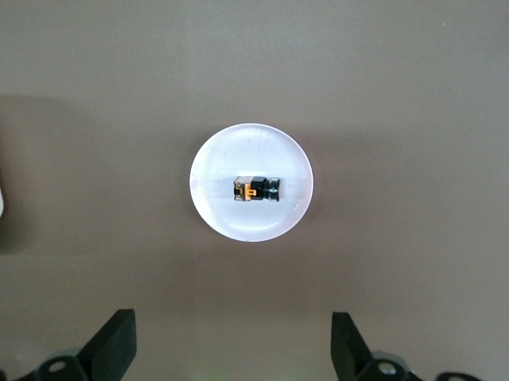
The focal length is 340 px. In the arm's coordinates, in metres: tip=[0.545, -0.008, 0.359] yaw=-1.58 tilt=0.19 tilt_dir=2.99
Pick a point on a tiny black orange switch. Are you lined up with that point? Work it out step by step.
Tiny black orange switch: at (257, 188)
Spot straight below the gripper: (254, 166)
Offset right in the image: about 0.003 m
Offset up in the image: about -0.024 m
Image right, in the arm's axes = (cos(yaw), sin(yaw)) = (cos(-1.58), sin(-1.58)) = (-0.009, -1.000)
Image up, in the arm's axes = (-sin(yaw), cos(yaw)) = (1.000, -0.009)
Move = offset right * image right + offset up * image up = 0.003 * (-0.009, -1.000) + (-0.024) * (1.000, -0.009) = (-0.024, -0.003) m
New position = tip + move = (0.545, -0.008) + (-0.024, -0.003) = (0.521, -0.011) m
Length of the move = sqrt((-0.024)^2 + (-0.003)^2) = 0.024 m
Lined up (within 0.02 m)? 0.024 >= 0.02, so no
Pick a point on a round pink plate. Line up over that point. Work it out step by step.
Round pink plate: at (208, 205)
Spot straight below the gripper: (254, 166)
Offset right in the image: about -0.073 m
Offset up in the image: about -0.061 m
Image right, in the arm's axes = (cos(yaw), sin(yaw)) = (cos(-1.58), sin(-1.58)) = (-0.009, -1.000)
Image up, in the arm's axes = (-sin(yaw), cos(yaw)) = (1.000, -0.009)
Move = offset right * image right + offset up * image up = -0.073 * (-0.009, -1.000) + (-0.061) * (1.000, -0.009) = (-0.060, 0.074) m
New position = tip + move = (0.545, -0.008) + (-0.060, 0.074) = (0.485, 0.066) m
Length of the move = sqrt((-0.060)^2 + 0.074^2) = 0.095 m
Lined up before moving (within 0.02 m)? 0.095 >= 0.02, so no
